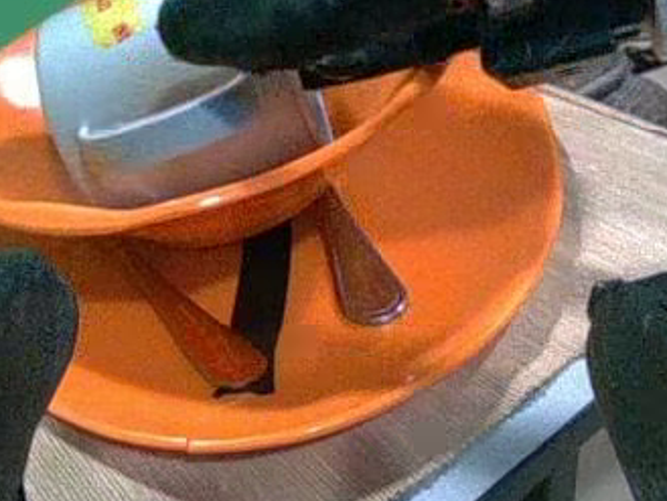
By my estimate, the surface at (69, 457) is 22.4 cm from the camera.
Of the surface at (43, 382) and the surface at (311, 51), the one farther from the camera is the surface at (311, 51).
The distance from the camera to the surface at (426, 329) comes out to 23.5 cm.
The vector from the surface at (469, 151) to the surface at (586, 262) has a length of 5.5 cm.
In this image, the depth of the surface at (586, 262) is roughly 25.9 cm.
